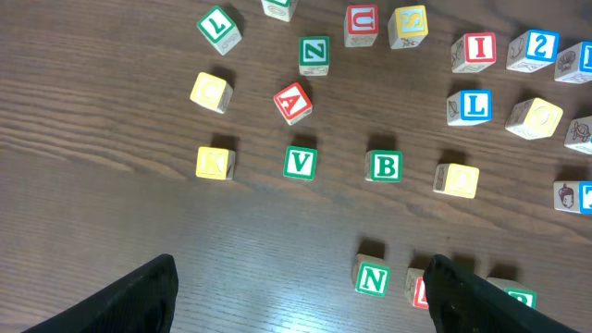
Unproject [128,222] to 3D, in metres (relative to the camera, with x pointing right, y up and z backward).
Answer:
(-0.187, -0.061, -0.328)

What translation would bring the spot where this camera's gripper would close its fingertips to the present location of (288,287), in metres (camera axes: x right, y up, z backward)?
(-0.010, -0.095, -0.226)

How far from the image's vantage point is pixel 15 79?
0.336 m

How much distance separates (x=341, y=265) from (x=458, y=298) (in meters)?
0.258

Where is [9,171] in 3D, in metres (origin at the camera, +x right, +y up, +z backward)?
(-0.323, -0.005, -0.333)

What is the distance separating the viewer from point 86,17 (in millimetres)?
336

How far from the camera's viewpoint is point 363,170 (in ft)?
1.056

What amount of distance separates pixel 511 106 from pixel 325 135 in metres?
0.201

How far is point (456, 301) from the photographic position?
0.074 meters

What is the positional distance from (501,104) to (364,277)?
0.769ft

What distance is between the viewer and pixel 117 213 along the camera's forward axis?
328 mm

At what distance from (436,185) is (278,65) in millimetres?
211

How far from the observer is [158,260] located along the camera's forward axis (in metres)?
0.089

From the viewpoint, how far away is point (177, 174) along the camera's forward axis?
0.327m

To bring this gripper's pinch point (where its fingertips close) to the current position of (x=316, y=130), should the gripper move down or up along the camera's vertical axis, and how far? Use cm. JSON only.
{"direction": "up", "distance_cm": 7.2}

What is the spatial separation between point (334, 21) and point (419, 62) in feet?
0.336

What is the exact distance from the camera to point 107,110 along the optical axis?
1.088 feet

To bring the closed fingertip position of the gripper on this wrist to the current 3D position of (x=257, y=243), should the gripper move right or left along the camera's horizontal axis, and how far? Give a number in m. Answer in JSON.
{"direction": "left", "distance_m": 0.043}

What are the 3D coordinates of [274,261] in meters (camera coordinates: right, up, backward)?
(-0.026, -0.101, -0.322)

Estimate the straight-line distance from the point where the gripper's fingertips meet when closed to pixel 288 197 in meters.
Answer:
0.228

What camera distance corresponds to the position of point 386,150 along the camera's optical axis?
1.054 feet

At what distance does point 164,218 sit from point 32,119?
0.615ft
